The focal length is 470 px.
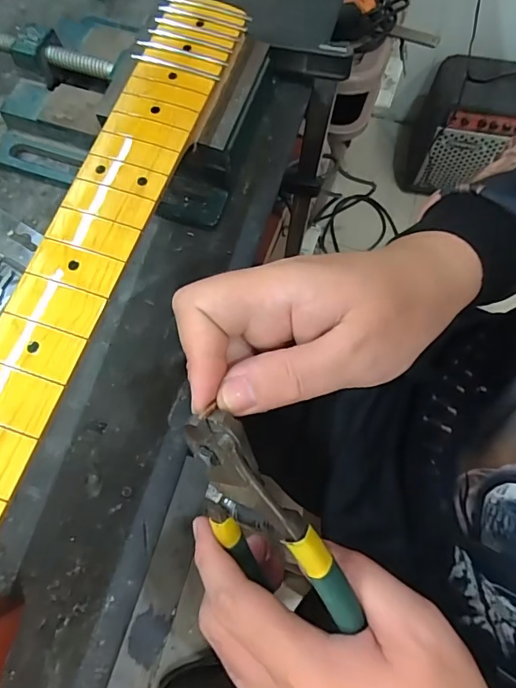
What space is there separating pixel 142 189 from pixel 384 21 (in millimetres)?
719

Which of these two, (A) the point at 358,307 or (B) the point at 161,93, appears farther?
(B) the point at 161,93

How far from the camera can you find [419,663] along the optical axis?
21.2 cm

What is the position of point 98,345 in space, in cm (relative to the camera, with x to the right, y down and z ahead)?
(-10.7, 0.0, 30.8)

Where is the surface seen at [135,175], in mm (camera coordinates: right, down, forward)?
(-73, -101, 266)

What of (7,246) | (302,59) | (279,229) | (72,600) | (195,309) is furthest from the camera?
(279,229)

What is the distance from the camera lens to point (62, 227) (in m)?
0.255

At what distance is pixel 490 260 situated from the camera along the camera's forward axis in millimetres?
284

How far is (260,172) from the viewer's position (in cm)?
34.8

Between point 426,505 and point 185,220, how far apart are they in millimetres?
273

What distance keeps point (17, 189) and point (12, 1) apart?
0.214 metres

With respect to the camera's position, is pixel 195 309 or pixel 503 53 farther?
pixel 503 53

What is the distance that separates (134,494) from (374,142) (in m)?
1.259

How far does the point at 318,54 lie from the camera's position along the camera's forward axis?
345 millimetres

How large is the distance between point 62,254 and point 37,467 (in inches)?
5.20

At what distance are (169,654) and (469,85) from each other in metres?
1.279

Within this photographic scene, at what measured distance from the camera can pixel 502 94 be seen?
3.150 ft

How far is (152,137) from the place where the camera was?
0.276m

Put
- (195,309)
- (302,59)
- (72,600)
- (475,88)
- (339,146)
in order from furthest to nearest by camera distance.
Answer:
(475,88) > (339,146) > (302,59) > (72,600) > (195,309)

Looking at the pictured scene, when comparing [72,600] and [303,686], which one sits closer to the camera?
[303,686]

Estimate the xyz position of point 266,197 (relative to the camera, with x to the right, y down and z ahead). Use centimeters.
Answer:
(0.5, -11.1, 34.3)

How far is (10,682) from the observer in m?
0.256

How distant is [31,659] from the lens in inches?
10.14
